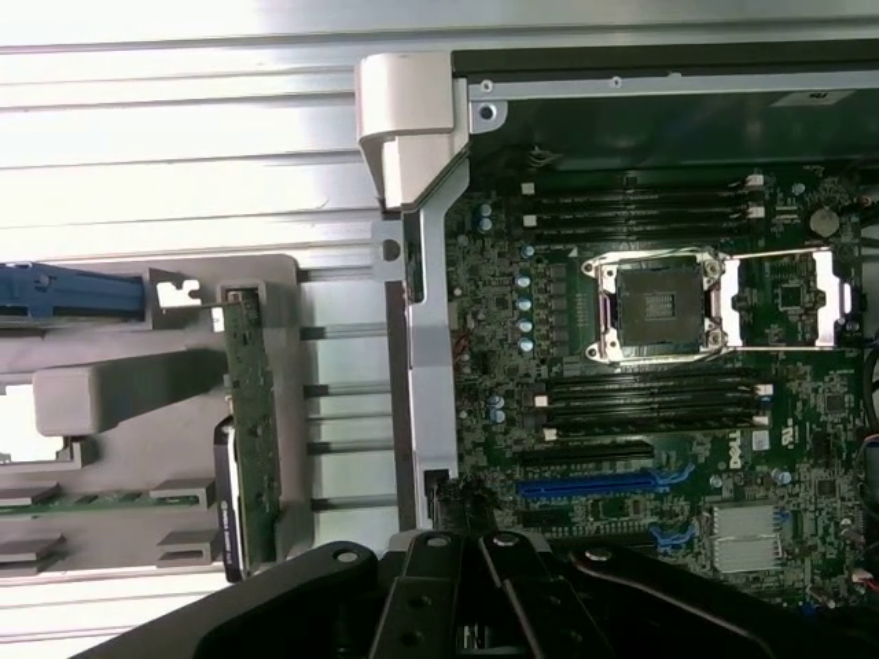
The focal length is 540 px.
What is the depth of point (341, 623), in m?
0.10
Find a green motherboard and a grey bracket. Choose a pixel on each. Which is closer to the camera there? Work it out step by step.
Green motherboard: at (642, 418), depth ≈ 35.8 cm
Grey bracket: at (389, 267), depth ≈ 21.9 cm
Depths: 21.9 < 35.8
Answer: grey bracket
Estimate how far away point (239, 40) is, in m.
0.36
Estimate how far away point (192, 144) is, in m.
0.36
